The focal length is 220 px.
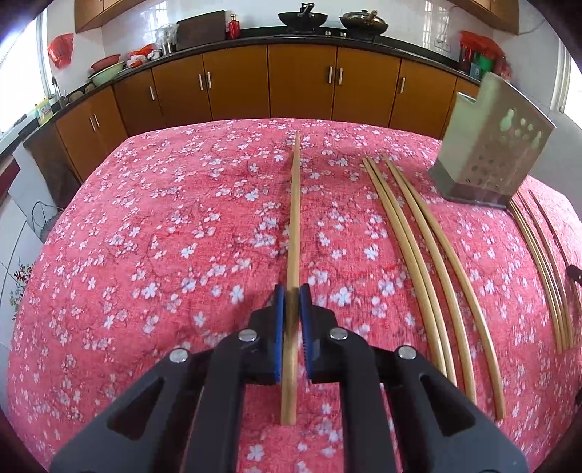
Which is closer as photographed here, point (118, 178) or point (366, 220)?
point (366, 220)

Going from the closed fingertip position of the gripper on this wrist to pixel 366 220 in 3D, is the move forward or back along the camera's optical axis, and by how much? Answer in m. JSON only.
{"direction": "forward", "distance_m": 0.036}

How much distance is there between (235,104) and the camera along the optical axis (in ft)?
3.80

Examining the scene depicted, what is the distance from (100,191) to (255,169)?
199 millimetres

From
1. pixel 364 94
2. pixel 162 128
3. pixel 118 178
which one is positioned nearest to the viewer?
pixel 118 178

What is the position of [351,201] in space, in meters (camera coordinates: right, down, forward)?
(0.051, -0.030, 0.180)

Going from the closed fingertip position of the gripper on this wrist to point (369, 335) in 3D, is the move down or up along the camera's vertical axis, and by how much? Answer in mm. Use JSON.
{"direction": "down", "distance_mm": 21}

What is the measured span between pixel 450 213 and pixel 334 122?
7.81 inches

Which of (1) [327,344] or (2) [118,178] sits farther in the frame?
(2) [118,178]

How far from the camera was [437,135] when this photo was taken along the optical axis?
1.18 metres

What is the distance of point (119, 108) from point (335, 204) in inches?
71.80

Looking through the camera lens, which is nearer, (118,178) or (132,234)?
(132,234)

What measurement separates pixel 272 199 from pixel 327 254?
66 millimetres

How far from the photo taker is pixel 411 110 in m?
1.08

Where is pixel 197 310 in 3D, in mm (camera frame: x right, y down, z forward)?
(-55, 44, 120)

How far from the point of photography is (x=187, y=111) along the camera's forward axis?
1173 mm

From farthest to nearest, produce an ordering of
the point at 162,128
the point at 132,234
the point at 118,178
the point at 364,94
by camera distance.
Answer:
the point at 162,128 → the point at 364,94 → the point at 118,178 → the point at 132,234

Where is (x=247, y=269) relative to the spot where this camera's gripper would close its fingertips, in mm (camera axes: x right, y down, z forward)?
(-26, -15, 7)

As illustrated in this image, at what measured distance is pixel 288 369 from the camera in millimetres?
100

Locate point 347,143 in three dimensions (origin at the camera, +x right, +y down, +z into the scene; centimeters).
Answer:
(6.8, -11.2, 24.3)

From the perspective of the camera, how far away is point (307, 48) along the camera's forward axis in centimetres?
87.8

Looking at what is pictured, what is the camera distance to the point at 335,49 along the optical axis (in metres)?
0.86

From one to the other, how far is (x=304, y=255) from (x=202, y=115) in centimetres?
144.4

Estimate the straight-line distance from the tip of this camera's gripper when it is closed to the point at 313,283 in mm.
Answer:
16

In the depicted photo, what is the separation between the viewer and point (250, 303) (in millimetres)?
124

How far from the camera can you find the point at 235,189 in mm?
186

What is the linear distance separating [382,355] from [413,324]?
0.198ft
